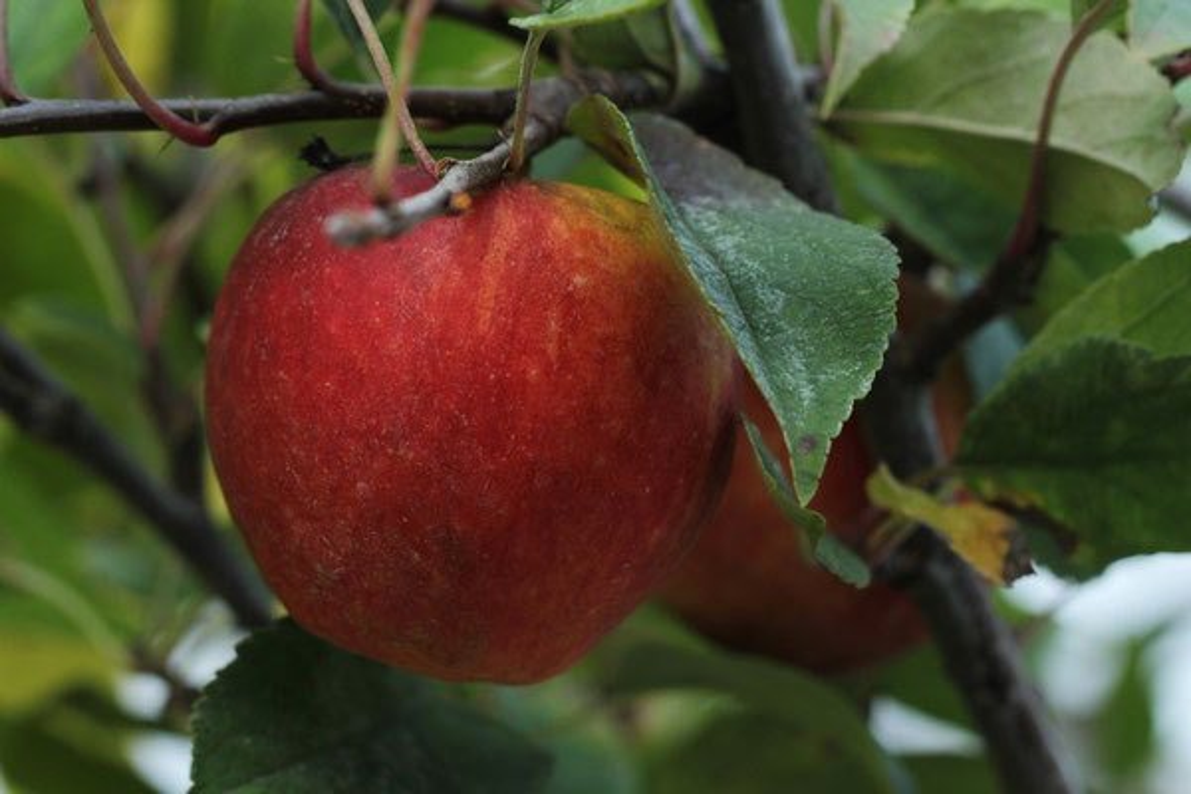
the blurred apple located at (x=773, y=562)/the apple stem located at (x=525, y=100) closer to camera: the apple stem
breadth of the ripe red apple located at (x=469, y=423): 2.7 in
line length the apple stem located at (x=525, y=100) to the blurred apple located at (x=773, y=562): 6.4 in
